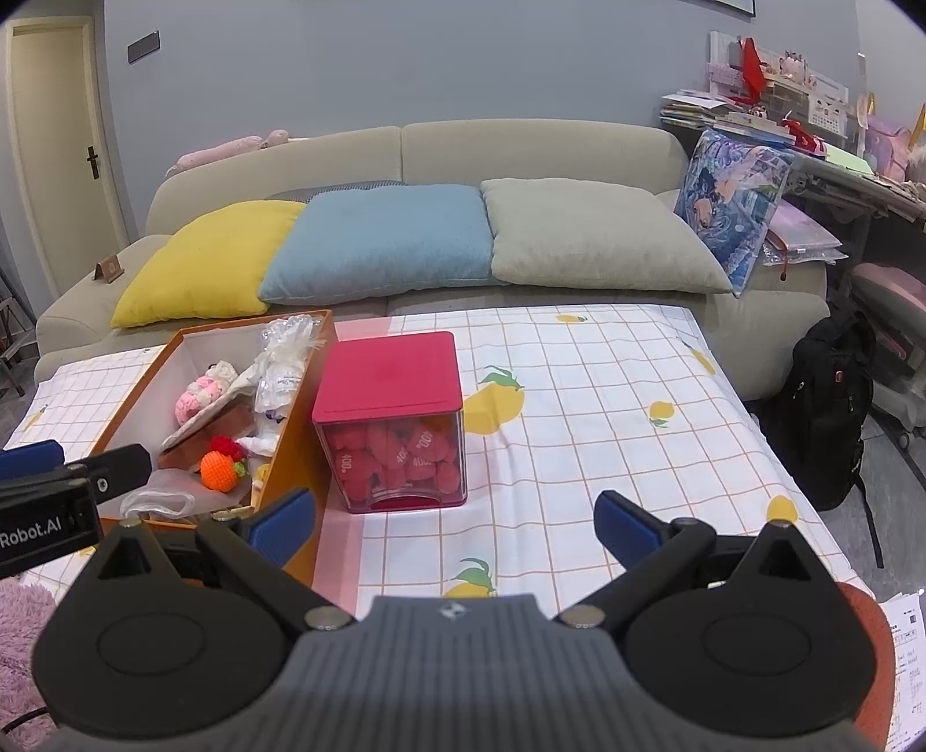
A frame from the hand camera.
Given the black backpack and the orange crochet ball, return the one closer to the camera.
orange crochet ball
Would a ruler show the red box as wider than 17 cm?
nope
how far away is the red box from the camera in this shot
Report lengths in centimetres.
32.3
